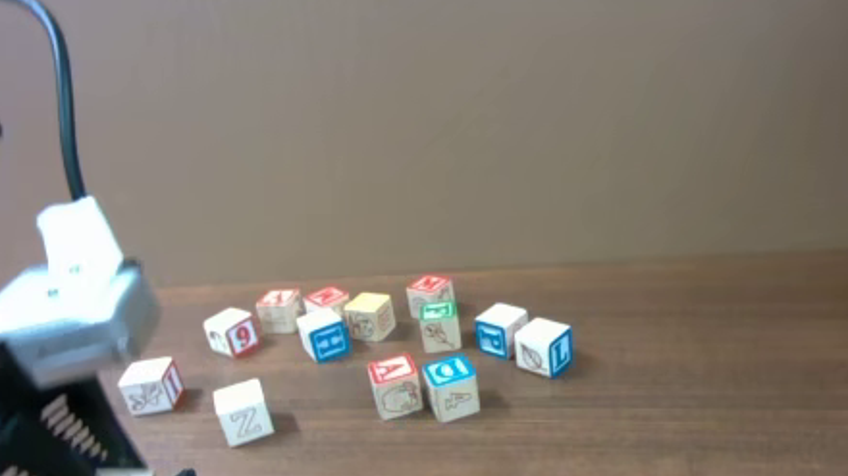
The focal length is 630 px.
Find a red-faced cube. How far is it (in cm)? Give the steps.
Position in the image: (230, 328)
Opposite edges: (208, 341), (254, 325)
Size in the image = sqrt((254 - 208)^2 + (341 - 325)^2) = 49 px
Actual size: about 3.9 cm
Distance from the camera = focal length * actual size / size in the image = 630 * 3.9 / 49 = 50.1 cm
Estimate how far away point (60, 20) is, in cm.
56.9
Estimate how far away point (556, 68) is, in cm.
55.6
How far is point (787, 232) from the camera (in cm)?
60.8
